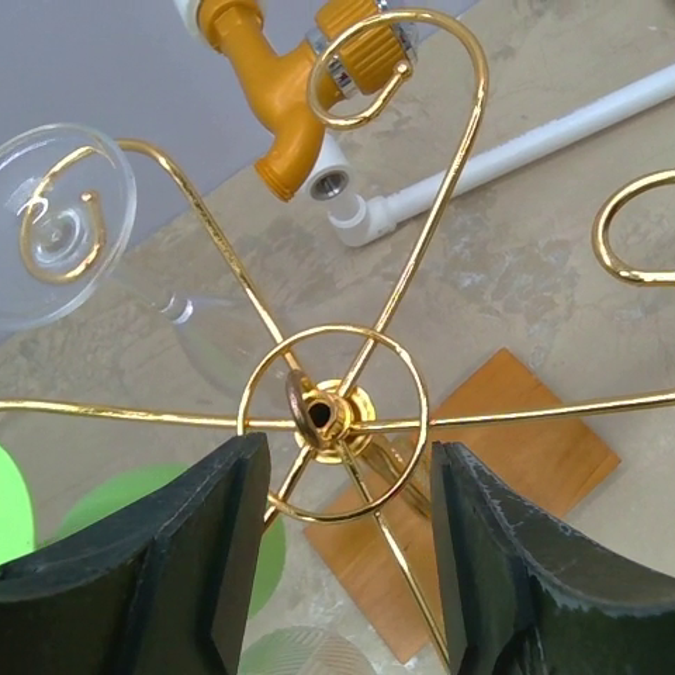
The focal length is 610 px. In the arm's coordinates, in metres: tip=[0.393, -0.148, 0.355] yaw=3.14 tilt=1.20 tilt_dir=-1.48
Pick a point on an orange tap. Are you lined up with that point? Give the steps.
Orange tap: at (272, 76)
Going straight down, the gripper lands at: (470, 522)
Offset right in the image ≈ -0.044 m
Offset up in the image ≈ 0.154 m
Image right, in the arm's axes = (cos(yaw), sin(yaw)) = (cos(3.14), sin(3.14)) = (-1.000, 0.002)
Image up, in the arm's axes = (-sin(yaw), cos(yaw)) = (-0.002, -1.000)
Move = offset right × image right + offset up × image up = -0.044 × (-1.000, 0.002) + 0.154 × (-0.002, -1.000) = (0.044, -0.154) m
Goal = tip + move = (0.393, -0.148) + (0.044, -0.154) = (0.437, -0.302) m
Distance to move = √(0.044² + (-0.154)²) = 0.160 m
Lined up (within 0.02 m)? 0.160 ≥ 0.02, so no
